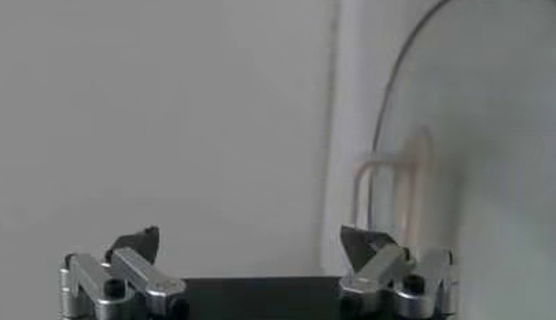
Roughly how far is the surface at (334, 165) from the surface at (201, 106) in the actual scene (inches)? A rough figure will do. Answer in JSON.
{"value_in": 7}
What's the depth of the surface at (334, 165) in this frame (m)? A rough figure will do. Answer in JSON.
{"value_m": 0.58}
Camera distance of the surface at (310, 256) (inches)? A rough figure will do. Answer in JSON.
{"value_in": 25}
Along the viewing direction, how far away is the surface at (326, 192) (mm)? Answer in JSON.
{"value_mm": 615}
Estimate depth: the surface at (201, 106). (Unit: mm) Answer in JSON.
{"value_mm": 586}
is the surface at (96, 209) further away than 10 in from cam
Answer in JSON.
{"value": true}
